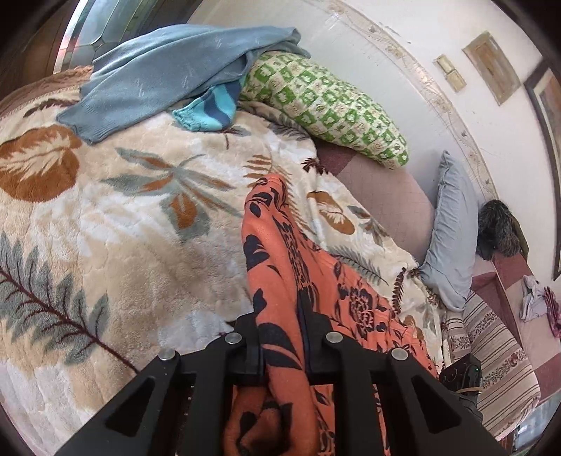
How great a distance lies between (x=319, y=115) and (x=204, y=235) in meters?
0.416

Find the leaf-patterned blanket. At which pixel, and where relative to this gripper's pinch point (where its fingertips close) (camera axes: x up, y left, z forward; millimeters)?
(105, 217), offset (54, 142, 2)

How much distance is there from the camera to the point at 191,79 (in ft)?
0.965

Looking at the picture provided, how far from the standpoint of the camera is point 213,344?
0.074 m

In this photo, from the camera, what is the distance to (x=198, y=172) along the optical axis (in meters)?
0.253

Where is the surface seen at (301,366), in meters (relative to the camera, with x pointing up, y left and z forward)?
(-0.046, -0.008, 0.069)

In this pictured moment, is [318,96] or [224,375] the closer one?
[224,375]

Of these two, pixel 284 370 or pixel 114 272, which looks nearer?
pixel 284 370

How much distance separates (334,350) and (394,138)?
0.607m

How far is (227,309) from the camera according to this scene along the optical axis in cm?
17.6

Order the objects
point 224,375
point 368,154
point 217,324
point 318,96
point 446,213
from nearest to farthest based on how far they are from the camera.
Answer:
point 224,375, point 217,324, point 318,96, point 368,154, point 446,213

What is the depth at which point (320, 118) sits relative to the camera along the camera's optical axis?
450 millimetres

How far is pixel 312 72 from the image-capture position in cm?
42.1

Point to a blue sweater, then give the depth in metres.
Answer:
(168,73), 0.260 metres

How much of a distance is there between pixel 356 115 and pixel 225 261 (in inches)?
19.16

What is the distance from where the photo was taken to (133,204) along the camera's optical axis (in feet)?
0.516

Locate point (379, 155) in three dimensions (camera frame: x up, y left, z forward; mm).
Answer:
(238, -275, 515)

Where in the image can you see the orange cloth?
(281, 280)

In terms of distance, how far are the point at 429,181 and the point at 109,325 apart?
113.0cm

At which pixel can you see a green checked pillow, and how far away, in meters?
(326, 108), 0.436 meters

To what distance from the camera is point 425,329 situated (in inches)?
19.53
